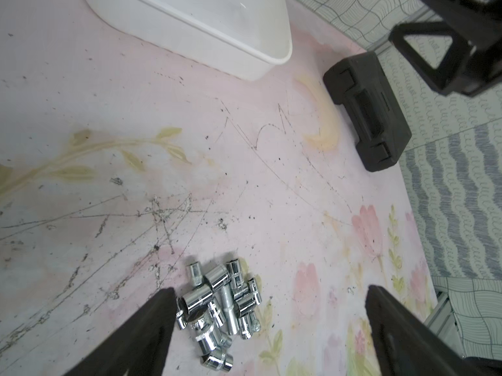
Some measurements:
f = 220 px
Tell me how far the end effector's fingertips are from the black case at 356,80. Measure in cm. Tell me briefly.
The fingertips are 43 centimetres from the black case at 356,80.
How far must the end effector move forward until its tips are level with the white rounded-rectangular plastic storage box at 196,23? Measure in cm. Tell me briefly.
Still 19 centimetres.
Where's the white rounded-rectangular plastic storage box relative to the claw, left or right? Tell me briefly.
My answer: left.
How far above or below the gripper's pointing line is the white rounded-rectangular plastic storage box in the wrist camera image? Measure in cm. Tell me briefly.
Around 12 centimetres up, I think.
